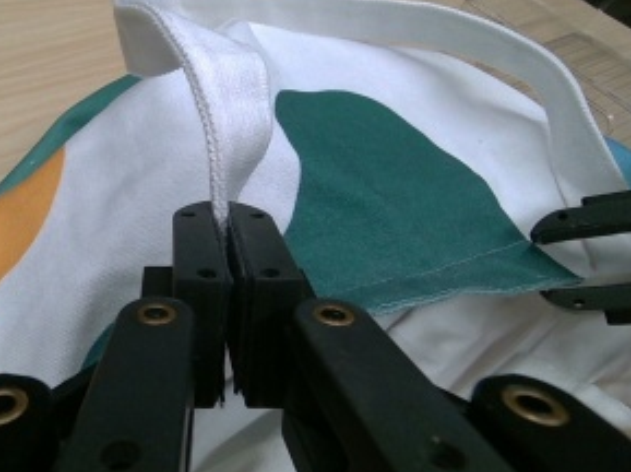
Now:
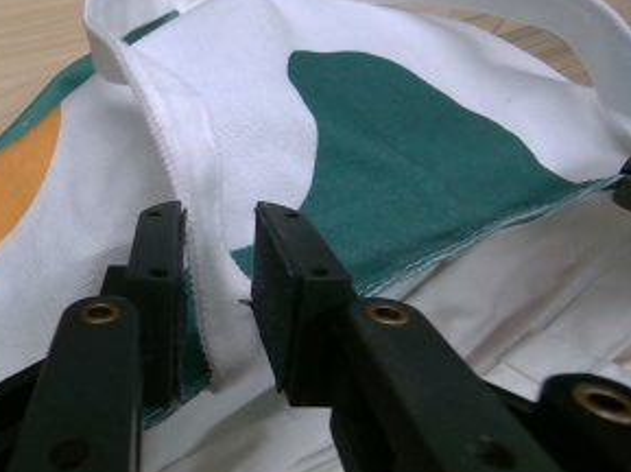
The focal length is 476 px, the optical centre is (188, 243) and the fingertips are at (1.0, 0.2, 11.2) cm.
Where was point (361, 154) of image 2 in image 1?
[339, 191]
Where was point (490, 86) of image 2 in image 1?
[465, 124]
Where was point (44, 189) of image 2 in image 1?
[48, 222]
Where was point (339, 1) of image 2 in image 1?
[322, 39]
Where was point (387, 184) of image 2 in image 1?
[361, 220]
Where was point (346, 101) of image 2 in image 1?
[327, 139]
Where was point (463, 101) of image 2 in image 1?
[438, 140]
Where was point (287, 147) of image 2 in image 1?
[271, 182]
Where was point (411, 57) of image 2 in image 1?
[391, 95]
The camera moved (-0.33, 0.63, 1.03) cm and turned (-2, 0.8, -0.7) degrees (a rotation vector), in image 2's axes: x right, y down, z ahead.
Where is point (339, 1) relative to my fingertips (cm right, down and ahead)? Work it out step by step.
Match in image 1: (322, 39)
Lens distortion: small
Corrected for the turn = (322, 39) rotated by (2, -0.8, 0.7) degrees = (320, 22)
Disparity in y = 22 - 1 = 21 px
Pixels from centre = 22 - 243 = -221 px
Depth = (focal length * move down - pixels from centre * move ahead) / disparity = (476 * 0.63 - (-221) * 1.03) / 21 = (299.88 - (-227.63)) / 21 = 527.51 / 21 = 25.1 cm
Right of the camera: about 8.1 cm
Down from the camera: about -12.9 cm
From the fingertips = (right, down, depth) - fingertips = (8.1, -12.9, 25.1) - (1.0, 0.2, 11.2) = (7.1, -13.1, 13.9) cm
Between the fingers? no
